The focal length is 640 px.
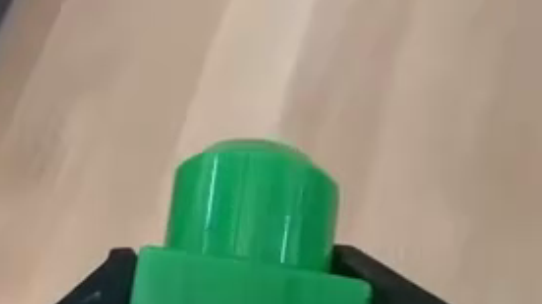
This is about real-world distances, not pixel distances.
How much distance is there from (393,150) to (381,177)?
1.5 centimetres

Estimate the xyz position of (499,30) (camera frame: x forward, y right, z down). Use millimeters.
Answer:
(336, 111, -60)

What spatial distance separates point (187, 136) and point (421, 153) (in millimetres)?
113

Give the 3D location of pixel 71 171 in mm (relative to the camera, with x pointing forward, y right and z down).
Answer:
(317, -103, 10)

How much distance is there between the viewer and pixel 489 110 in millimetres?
320

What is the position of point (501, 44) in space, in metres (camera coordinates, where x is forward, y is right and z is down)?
(0.333, 0.111, -0.053)

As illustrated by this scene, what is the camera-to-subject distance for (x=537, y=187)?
0.995 ft

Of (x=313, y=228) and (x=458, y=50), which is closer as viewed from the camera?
(x=313, y=228)

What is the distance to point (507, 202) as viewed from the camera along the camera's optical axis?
0.301 m

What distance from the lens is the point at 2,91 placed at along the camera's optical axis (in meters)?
0.339

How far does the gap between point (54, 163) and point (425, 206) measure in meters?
0.183

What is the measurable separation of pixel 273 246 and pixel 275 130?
0.774ft

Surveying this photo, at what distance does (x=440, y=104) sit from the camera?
0.322 metres

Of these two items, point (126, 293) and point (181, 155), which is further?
point (181, 155)

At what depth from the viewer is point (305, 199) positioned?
91 mm

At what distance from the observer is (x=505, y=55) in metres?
0.331

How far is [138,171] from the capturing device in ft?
1.035

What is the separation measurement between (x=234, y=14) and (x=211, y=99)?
5.3cm

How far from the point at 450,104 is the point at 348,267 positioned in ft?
0.790

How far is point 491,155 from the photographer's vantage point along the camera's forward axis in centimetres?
31.0
